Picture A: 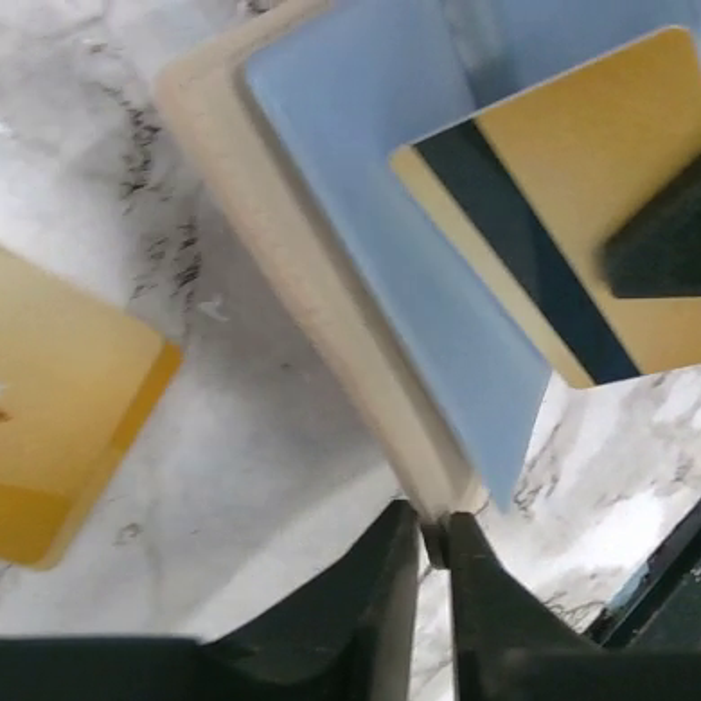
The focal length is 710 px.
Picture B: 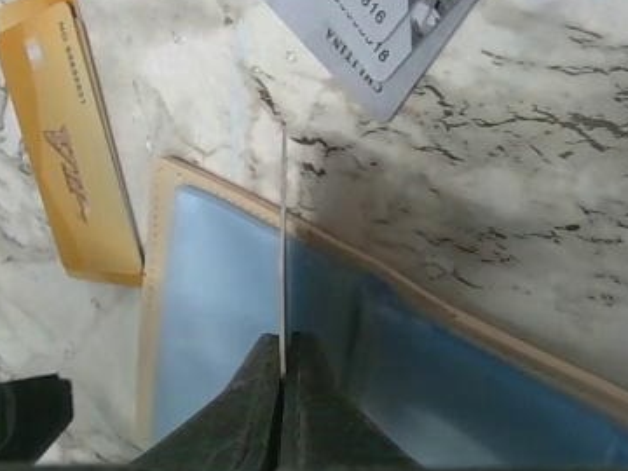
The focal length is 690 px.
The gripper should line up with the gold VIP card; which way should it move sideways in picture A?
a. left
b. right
a. left
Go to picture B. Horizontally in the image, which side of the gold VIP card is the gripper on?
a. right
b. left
a. right
